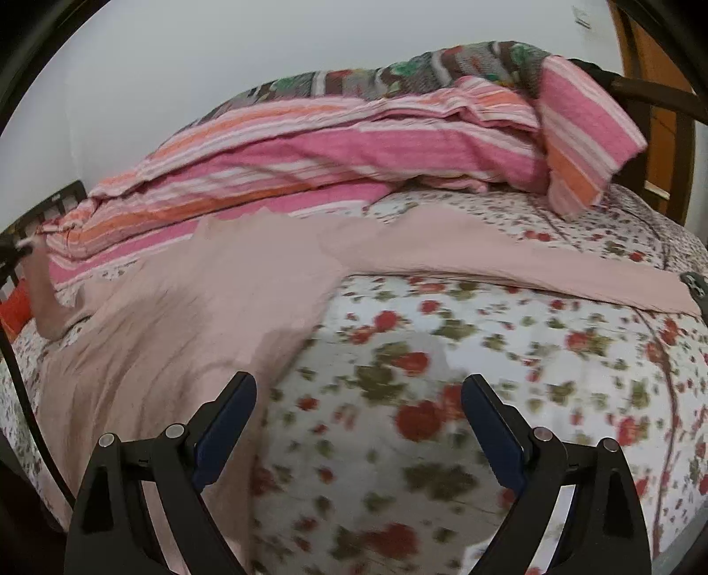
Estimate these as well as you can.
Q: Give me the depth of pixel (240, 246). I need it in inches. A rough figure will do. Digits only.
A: 13
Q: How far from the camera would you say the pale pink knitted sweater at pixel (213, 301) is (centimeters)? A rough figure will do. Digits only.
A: 22
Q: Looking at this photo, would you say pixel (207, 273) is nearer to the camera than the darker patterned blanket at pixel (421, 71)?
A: yes
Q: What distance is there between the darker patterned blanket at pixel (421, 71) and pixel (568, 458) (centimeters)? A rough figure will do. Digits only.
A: 65
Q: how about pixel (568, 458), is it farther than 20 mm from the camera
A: yes
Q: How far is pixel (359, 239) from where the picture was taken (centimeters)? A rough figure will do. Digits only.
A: 30
